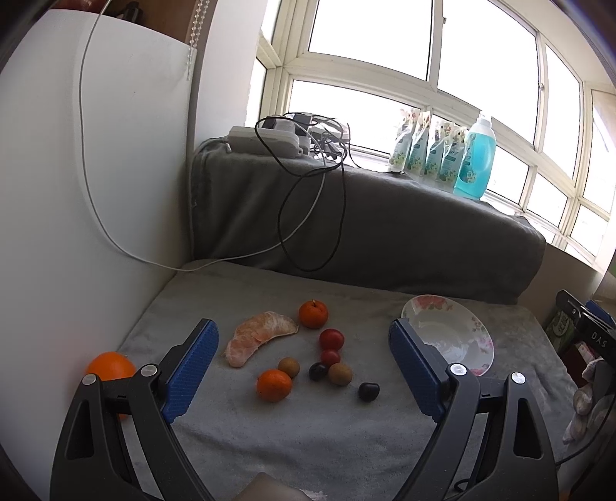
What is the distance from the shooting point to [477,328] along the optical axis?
0.32 metres

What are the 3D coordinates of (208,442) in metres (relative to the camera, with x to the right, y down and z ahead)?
(-0.090, 0.177, 0.160)

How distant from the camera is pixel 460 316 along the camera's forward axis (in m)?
0.34

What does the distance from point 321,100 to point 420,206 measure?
2.851 ft

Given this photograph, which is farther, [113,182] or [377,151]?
[377,151]

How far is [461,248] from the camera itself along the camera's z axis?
39.5cm

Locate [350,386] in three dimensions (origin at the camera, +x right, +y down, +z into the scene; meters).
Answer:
(0.056, 0.154, 0.248)

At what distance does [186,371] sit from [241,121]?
24.28 inches

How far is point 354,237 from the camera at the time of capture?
401 millimetres

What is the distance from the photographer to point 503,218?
1.192 feet

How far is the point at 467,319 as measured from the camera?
336 millimetres

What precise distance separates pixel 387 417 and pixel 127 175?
0.41 metres

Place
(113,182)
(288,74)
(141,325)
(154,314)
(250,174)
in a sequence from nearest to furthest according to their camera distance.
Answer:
(113,182), (141,325), (154,314), (250,174), (288,74)

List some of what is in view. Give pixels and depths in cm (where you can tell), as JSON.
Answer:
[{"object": "bigger orange", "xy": [109, 367]}, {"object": "empty flowered plate", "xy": [450, 333], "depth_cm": 33.1}, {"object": "white panel", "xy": [77, 193]}]

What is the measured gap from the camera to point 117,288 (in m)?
0.23

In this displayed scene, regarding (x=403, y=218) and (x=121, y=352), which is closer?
(x=121, y=352)

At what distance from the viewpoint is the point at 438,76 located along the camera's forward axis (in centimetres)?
76.1

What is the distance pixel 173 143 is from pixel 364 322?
0.41m
